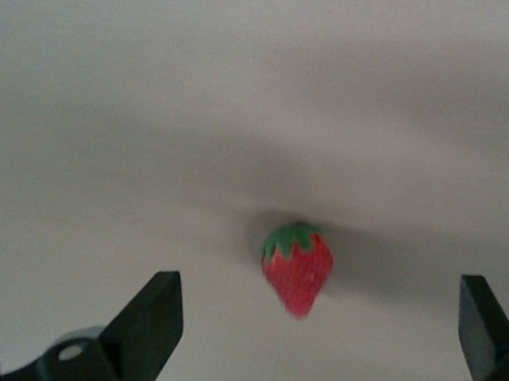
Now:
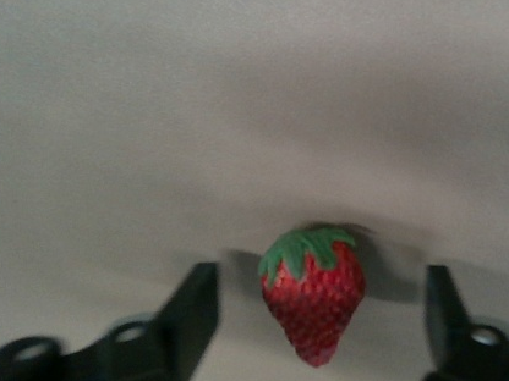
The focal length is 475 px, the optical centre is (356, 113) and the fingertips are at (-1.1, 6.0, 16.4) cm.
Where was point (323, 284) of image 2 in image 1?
[304, 263]
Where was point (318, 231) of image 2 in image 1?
[301, 226]
